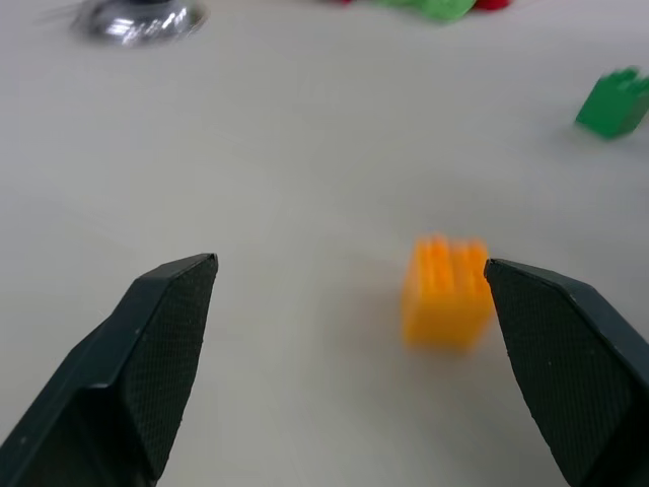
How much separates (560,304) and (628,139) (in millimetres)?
297

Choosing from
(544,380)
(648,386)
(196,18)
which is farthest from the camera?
(196,18)

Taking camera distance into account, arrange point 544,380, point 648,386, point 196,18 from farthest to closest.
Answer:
point 196,18 → point 544,380 → point 648,386

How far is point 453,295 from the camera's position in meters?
0.142

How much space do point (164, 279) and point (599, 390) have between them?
3.02 inches

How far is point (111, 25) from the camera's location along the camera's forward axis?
1.428 ft

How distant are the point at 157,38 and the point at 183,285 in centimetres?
41.8

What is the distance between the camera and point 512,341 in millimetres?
89

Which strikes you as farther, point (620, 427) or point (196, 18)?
point (196, 18)

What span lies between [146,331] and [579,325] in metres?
0.072

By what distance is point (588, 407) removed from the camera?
64 millimetres

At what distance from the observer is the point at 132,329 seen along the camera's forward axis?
0.207 ft

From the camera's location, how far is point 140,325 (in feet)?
0.209

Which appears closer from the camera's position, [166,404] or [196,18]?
[166,404]

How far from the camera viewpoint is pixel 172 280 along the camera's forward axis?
76mm

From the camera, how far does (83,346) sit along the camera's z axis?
0.062m

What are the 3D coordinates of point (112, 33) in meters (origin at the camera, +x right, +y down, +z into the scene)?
(-0.231, -0.230, 0.430)

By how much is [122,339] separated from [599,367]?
7.5cm

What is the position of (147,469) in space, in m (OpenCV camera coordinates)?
(-0.029, 0.037, 0.065)

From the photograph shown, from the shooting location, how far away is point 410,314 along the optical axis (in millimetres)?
158

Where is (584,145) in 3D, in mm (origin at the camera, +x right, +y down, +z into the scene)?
(187, -72, 285)

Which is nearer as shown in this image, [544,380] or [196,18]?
[544,380]
